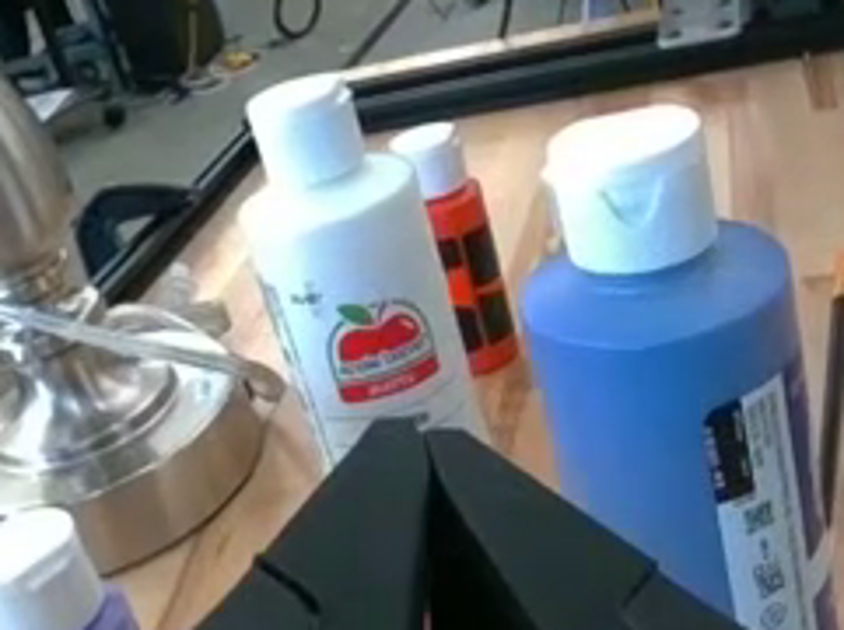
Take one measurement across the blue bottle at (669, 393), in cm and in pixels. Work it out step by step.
Real size ≈ 4.9 cm
Endpoints: (543, 408), (804, 378)
Size in pixels = √((804 − 543)² + (408 − 378)²) = 263 px
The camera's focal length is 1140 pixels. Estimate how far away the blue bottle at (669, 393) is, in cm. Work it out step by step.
Distance from the camera = focal length × real size / size in pixels = 1140 × 4.9 / 263 = 21.2 cm
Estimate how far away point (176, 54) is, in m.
3.81
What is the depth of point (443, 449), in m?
0.10
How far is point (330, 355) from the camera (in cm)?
31.2
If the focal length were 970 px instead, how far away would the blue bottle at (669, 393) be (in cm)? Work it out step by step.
Distance from the camera = focal length × real size / size in pixels = 970 × 4.9 / 263 = 18.1 cm
